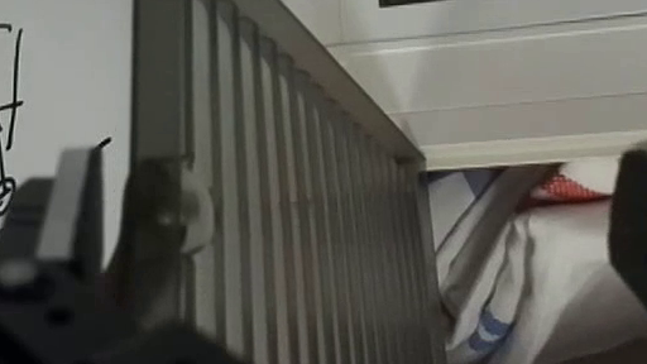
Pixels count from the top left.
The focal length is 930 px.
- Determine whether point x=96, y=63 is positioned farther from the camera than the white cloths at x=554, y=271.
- Yes.
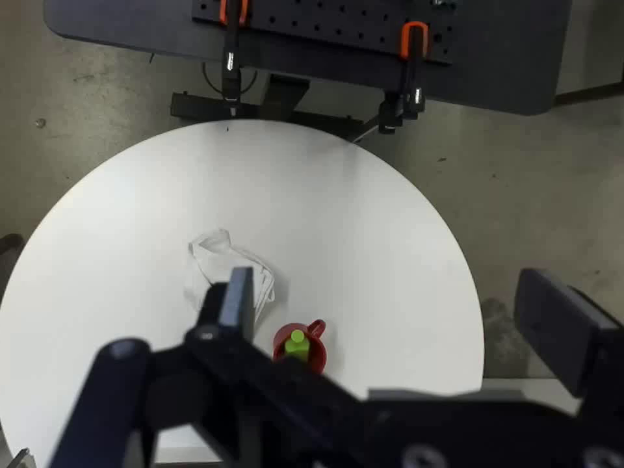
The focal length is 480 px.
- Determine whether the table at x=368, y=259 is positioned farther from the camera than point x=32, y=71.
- No.
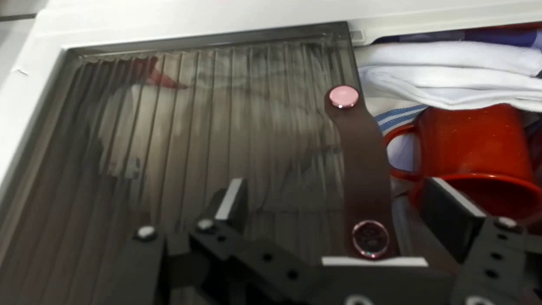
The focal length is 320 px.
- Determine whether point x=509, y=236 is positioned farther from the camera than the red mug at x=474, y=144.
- No.
